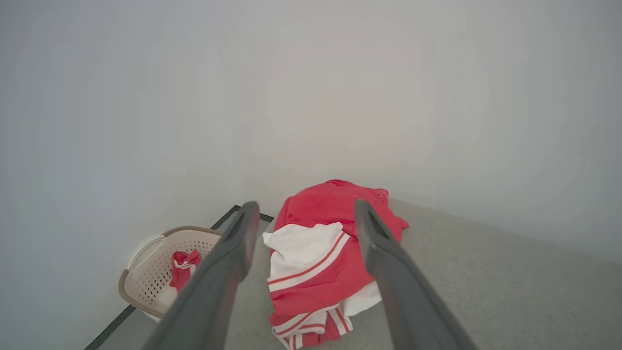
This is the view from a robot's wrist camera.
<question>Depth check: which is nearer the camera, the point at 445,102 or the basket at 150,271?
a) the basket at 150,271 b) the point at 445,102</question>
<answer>b</answer>
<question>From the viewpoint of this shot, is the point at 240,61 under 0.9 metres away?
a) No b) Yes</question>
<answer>b</answer>
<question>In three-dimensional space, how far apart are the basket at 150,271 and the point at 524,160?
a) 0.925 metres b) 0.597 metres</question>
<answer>a</answer>
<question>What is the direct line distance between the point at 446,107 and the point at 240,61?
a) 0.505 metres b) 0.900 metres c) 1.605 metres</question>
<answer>a</answer>
